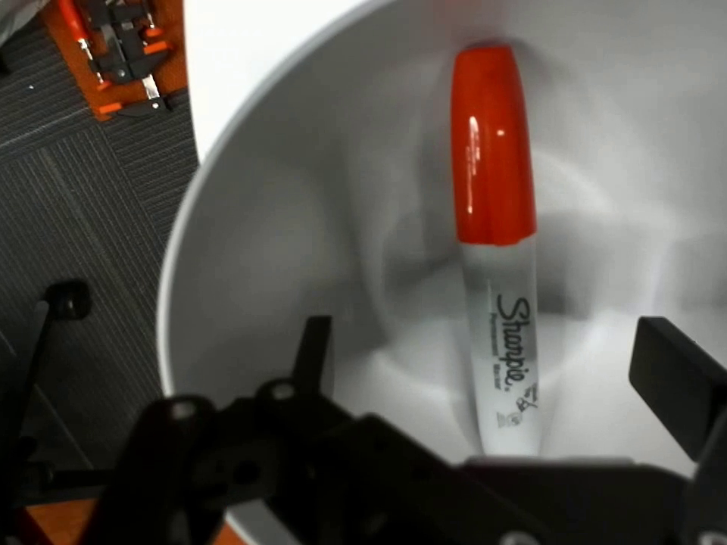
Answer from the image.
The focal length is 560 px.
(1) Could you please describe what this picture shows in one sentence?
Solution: A red-capped Sharpie permanent marker lies in a round white container beneath a black gripper, with clamps and dark grey carpet in the background.
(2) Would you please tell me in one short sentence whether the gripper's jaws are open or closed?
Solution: The gripper's jaws are open.
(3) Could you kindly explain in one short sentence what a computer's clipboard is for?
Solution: It temporarily holds copied or cut content so that it can be pasted elsewhere.
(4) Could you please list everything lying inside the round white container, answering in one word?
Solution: Marker
(5) Going by depth from the camera, is point (x=380, y=132) the nearer one relative to point (x=237, y=465)? Return a boolean.
Solution: False
(6) Going by depth from the camera, is the marker @ (x=498, y=227) the nearer one relative to point (x=100, y=307)? Return a boolean.
Solution: True
